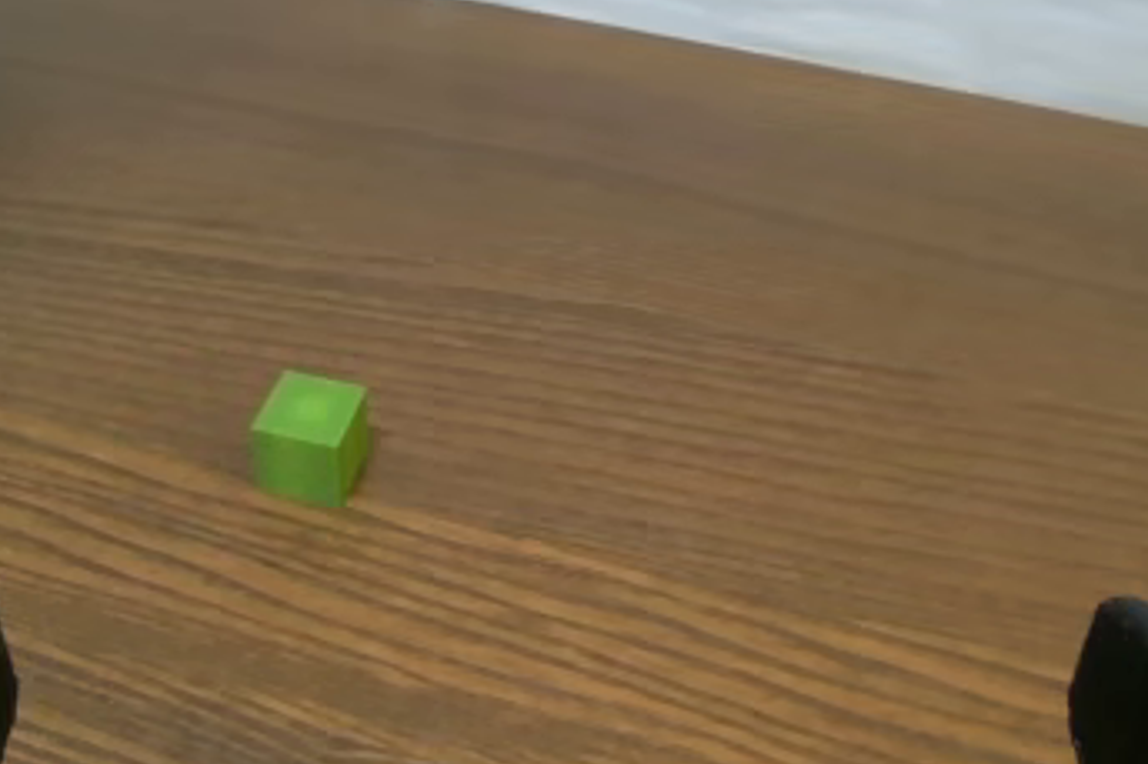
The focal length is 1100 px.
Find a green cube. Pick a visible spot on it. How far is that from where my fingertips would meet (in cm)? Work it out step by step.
Where the fingertips would meet: pixel (538, 654), depth ≈ 9.9 cm
Green cube: pixel (315, 418), depth ≈ 32.0 cm
Ahead = object depth - fingertip depth = 32.0 - 9.9 = 22.1 cm
Right of the fingertips ≈ -6.5 cm
Down from the fingertips ≈ -0.1 cm
Distance = sqrt(ahead^2 + right^2 + down^2) = sqrt(22.1^2 + (-6.5)^2 + (-0.1)^2) = 23.0 cm
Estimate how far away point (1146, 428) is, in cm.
39.5
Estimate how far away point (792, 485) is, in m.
0.35
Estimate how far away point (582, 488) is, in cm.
34.2
